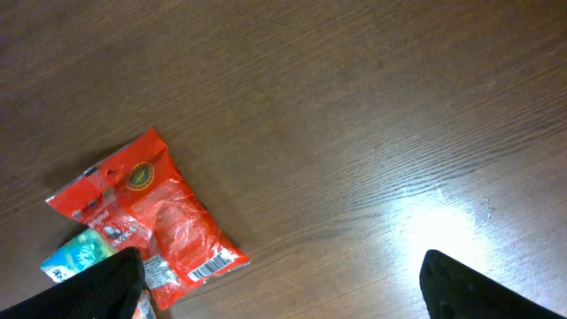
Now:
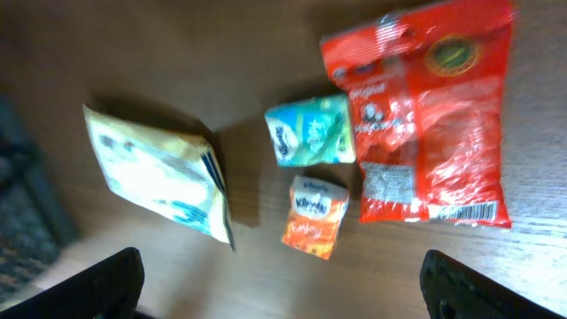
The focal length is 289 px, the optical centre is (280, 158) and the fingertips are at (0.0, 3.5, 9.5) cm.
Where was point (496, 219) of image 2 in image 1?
[235, 259]
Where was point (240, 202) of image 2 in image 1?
out of view
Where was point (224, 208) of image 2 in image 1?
out of view
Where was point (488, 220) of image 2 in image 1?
[231, 263]
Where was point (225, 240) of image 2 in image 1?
out of view
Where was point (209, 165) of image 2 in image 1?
out of view
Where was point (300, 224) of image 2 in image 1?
out of view
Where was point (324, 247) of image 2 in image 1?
out of view
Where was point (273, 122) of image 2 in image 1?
[48, 269]
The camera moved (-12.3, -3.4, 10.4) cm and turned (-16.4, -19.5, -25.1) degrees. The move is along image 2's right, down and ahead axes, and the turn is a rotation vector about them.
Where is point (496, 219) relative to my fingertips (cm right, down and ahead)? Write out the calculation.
Match in image 1: (235, 259)
Lens distortion: small
Corrected for the turn = (235, 259) rotated by (16.4, 19.5, 25.1) degrees = (313, 168)
Shift in x = 313 - 496 = -183 px
Pixels from centre = 313 - 280 = 33 px
Depth = (focal length · move right - pixels from centre · move ahead) / shift = (289 · (-12.3) - 33 · 10.4) / (-183) = (-3554.7 - 343.2) / (-183) = -3897.9 / (-183) = 21.3 cm
Right of the camera ≈ 16.1 cm
Down from the camera ≈ 4.6 cm
Offset = (right, down, depth) - fingertips = (16.1, 4.6, 21.3) - (0.0, 3.5, 9.5) = (16.1, 1.1, 11.8) cm
Would the fingertips close on that exact spot? no
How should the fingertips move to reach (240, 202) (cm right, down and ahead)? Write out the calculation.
Match in image 1: out of view, so can't triangulate
Estimated depth ≈ 34.2 cm
Right of the camera = (x - centre x) · depth / focal length = (240 - 280) · 34.2 / 289 = -4.7 cm
Down from the camera = (y - centre y) · depth / focal length = (202 - 158) · 34.2 / 289 = 5.2 cm
Offset = (right, down, depth) - fingertips = (-4.7, 5.2, 34.2) - (0.0, 3.5, 9.5) = (-4.7, 1.7, 24.7) cm
Would the fingertips close on that exact spot? no
